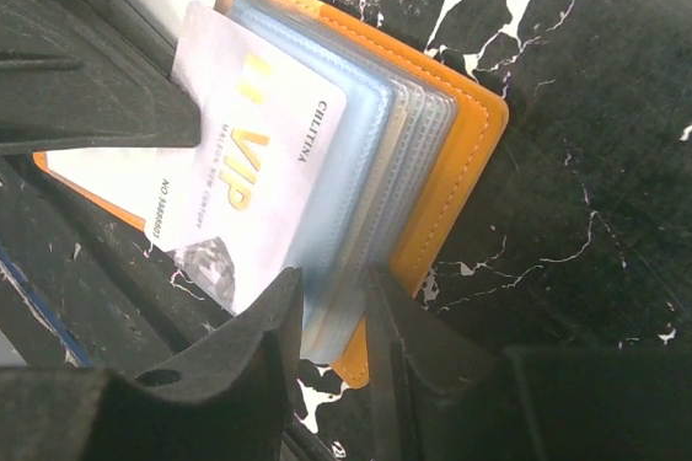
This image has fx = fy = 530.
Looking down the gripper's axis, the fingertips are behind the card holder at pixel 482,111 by 18mm.
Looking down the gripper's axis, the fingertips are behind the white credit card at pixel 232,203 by 22mm.
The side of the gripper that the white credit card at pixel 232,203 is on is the left.
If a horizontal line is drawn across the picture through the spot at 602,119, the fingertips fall below it.
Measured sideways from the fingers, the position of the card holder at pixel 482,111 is 36mm to the right.
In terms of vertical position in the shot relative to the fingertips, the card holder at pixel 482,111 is further up.
